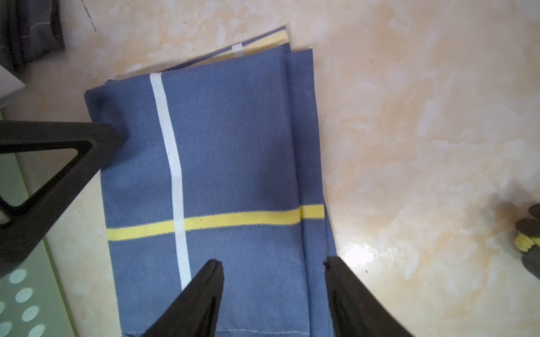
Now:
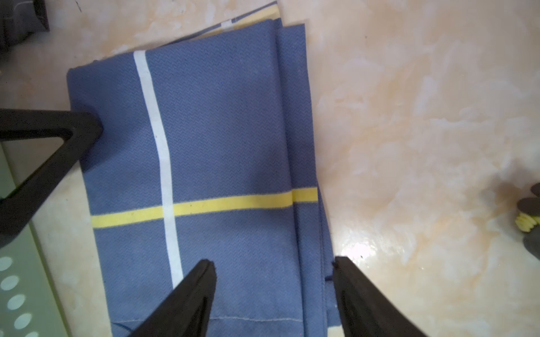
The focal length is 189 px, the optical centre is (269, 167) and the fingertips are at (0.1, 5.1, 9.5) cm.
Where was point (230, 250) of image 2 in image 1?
[239, 263]
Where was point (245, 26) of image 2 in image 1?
[257, 52]
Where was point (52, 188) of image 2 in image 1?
[71, 200]
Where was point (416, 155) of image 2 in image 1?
[419, 174]
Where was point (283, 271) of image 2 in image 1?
[290, 285]
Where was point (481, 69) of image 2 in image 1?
[481, 95]
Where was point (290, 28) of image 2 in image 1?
[298, 53]
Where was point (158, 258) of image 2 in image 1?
[169, 271]
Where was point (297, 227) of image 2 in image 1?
[304, 243]
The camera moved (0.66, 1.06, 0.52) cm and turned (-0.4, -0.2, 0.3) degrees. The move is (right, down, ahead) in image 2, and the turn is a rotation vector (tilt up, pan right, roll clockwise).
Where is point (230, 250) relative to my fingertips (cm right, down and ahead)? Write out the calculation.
Match in image 1: (239, 263)
Lens distortion: small
Without the rotation = (239, 263) rotated by (0.4, 0.2, -0.3) degrees = (240, 261)
Disparity in y = 261 − 250 = 11 px
Pixels from centre = 261 − 167 = 94 px
Depth = (focal length × move down − pixels from centre × move ahead) / disparity = (189 × 1.06 − 94 × 0.52) / 11 = (200.34 − 48.88) / 11 = 151.46 / 11 = 13.8 cm
Right of the camera ≈ -2.8 cm
Down from the camera ≈ 5.6 cm
Offset = (right, down, depth) − fingertips = (-2.8, 5.6, 13.8) − (0.1, 5.1, 9.5) = (-2.9, 0.5, 4.3) cm
Would closing now pinch that exact spot? no
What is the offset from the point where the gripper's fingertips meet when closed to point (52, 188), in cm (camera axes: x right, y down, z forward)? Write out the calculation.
Match in image 1: (71, 200)
Lens distortion: small
Without the rotation = (71, 200) rotated by (0.4, 0.2, -0.3) degrees = (73, 200)
Disparity in x = 73 − 52 = 21 px
Pixels from centre = 73 − 269 = -196 px
Depth = (focal length × move right − pixels from centre × move ahead) / disparity = (189 × 0.66 − (-196) × 0.52) / 21 = (124.74 − (-101.92)) / 21 = 226.66 / 21 = 10.8 cm
Right of the camera = (x − centre x) × depth / focal length = (52 − 269) × 10.8 / 189 = -12.4 cm
Down from the camera = (y − centre y) × depth / focal length = (188 − 167) × 10.8 / 189 = 1.2 cm
Offset = (right, down, depth) − fingertips = (-12.4, 1.2, 10.8) − (0.1, 5.1, 9.5) = (-12.5, -3.9, 1.3) cm
Would closing now pinch that exact spot? no
